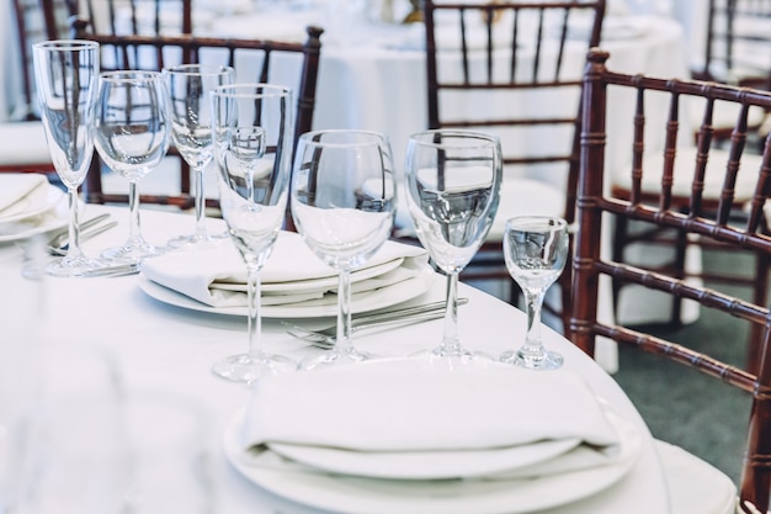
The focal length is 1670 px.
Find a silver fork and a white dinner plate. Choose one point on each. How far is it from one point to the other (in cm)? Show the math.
Silver fork: at (372, 321), depth ≈ 137.2 cm
White dinner plate: at (424, 460), depth ≈ 104.9 cm
Difference in the image plane ≈ 8.3 cm
Depth difference = 137.2 − 104.9 = 32.3 cm
Distance = √(difference in the image plane² + depth difference²) = √(8.3² + 32.3²) = 33.3 cm
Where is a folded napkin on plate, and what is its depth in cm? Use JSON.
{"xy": [424, 408], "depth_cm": 109.4}
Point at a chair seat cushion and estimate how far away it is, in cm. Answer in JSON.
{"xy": [506, 206], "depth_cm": 276.1}
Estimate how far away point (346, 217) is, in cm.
123.6
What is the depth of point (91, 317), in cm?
138.2
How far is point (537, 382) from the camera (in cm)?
114.1
